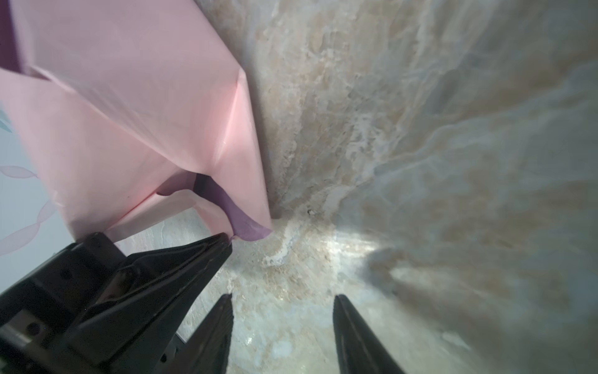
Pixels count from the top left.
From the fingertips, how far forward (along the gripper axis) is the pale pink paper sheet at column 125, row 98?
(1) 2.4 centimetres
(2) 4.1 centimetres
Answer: 1
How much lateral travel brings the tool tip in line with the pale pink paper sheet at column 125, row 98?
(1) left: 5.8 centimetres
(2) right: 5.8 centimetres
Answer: 1
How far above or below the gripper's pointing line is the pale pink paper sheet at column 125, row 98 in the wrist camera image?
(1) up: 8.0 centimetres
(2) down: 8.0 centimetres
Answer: 1
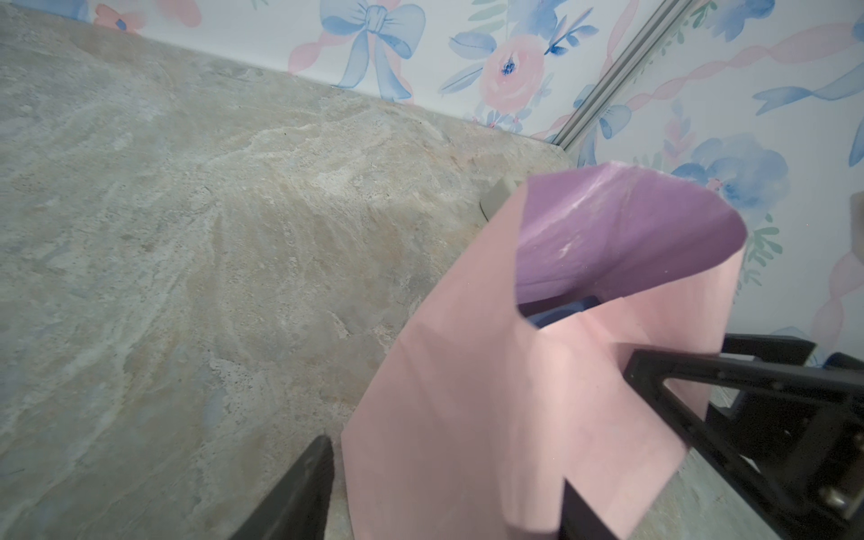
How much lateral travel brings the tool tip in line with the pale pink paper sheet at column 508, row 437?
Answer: right: 2.0 centimetres
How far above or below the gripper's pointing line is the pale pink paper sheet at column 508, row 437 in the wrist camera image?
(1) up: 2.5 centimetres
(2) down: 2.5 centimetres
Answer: 1
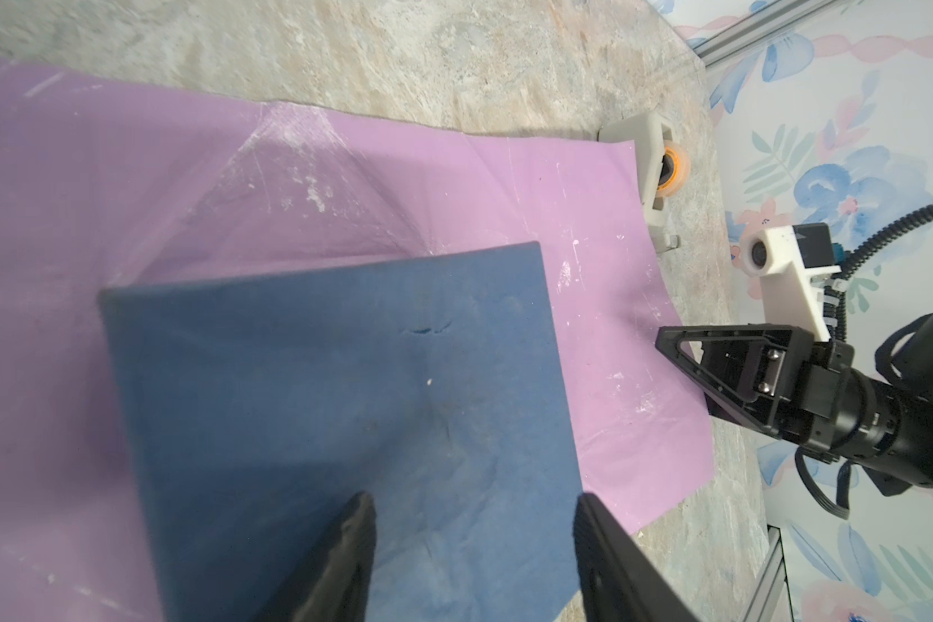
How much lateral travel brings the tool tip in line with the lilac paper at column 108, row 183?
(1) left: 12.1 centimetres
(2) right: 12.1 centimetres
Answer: 1
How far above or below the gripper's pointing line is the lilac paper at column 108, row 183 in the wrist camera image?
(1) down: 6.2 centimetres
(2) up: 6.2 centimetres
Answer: 2
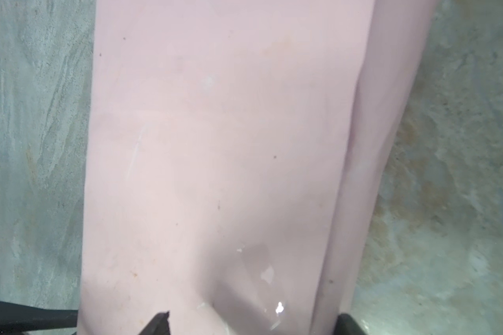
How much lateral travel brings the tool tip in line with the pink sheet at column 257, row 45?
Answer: right: 0.3 centimetres
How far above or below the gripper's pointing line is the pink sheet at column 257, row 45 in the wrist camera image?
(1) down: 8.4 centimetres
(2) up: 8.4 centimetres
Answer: 2
